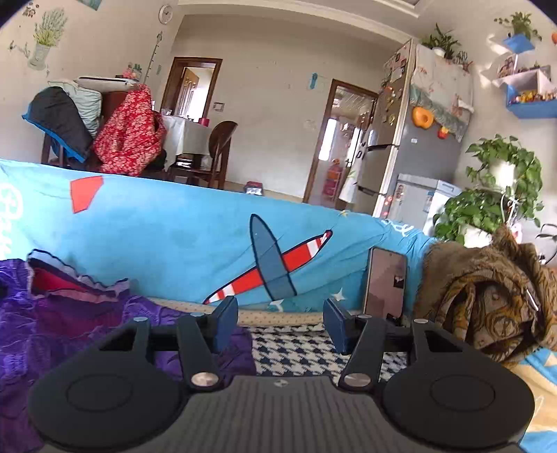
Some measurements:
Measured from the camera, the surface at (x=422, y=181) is one hundred twenty-seven centimetres away.
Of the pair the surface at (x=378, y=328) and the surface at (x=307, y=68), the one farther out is the surface at (x=307, y=68).
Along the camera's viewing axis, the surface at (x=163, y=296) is thirty-four centimetres out.
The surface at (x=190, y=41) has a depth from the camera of three hundred one centimetres.
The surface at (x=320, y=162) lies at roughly three hundred ninety-one centimetres from the camera.
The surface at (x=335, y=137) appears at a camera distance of three hundred eighty-nine centimetres.
